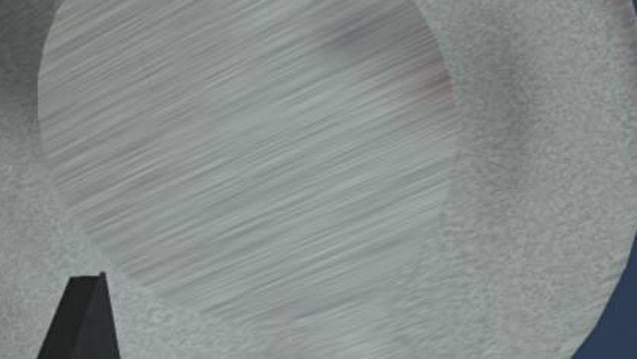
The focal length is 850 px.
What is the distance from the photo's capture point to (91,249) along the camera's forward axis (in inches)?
9.66

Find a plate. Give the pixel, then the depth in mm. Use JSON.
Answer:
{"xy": [257, 156], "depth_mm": 228}

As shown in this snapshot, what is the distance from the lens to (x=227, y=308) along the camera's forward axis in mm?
245

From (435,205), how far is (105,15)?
99mm

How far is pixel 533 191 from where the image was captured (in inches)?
8.24

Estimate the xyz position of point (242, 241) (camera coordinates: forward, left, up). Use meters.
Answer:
(0.237, 0.021, -0.017)

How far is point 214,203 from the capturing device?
23.5cm

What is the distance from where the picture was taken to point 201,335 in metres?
0.247

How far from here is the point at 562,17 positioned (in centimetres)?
18.9

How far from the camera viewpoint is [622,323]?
0.759ft

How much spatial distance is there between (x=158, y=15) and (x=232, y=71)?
0.024 m

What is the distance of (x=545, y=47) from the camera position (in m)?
0.195

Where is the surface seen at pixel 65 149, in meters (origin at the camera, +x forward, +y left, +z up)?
(0.236, 0.070, 0.008)
